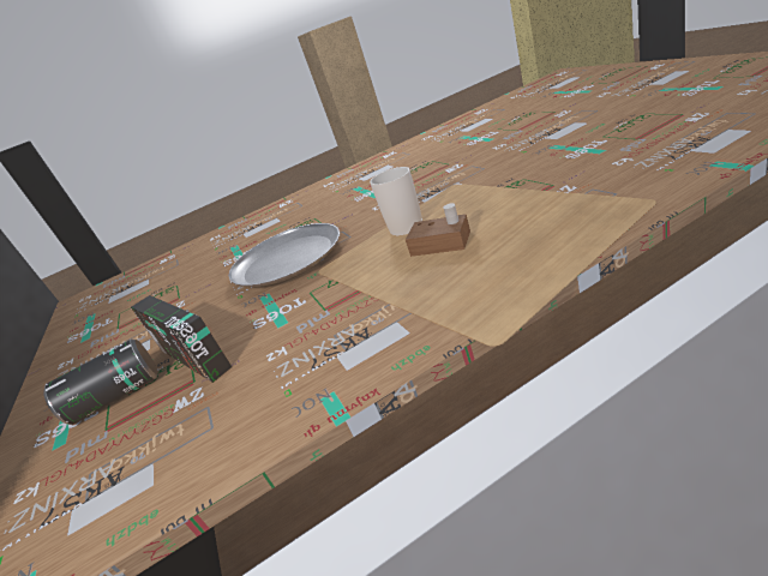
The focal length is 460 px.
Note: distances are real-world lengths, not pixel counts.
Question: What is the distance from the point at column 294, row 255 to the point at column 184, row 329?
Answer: 33 centimeters

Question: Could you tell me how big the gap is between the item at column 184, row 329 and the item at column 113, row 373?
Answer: 2 centimeters

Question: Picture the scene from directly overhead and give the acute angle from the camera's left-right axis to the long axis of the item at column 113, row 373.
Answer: 30 degrees

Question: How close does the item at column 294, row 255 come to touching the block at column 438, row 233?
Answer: 15 centimeters

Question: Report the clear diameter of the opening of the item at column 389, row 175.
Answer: 7 centimeters

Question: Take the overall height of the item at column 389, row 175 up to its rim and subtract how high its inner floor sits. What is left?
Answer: 9 centimeters

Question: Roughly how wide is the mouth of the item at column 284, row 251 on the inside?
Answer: 21 centimeters

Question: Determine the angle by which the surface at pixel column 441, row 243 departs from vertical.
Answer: 0 degrees

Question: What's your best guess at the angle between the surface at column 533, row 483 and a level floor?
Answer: 90 degrees

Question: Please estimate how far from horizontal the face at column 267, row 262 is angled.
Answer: 0 degrees

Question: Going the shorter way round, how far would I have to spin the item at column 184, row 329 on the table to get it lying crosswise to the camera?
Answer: 42 degrees

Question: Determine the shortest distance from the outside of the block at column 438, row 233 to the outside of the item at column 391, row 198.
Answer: 3 centimeters

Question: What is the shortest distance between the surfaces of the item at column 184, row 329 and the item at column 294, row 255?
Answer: 13 centimeters

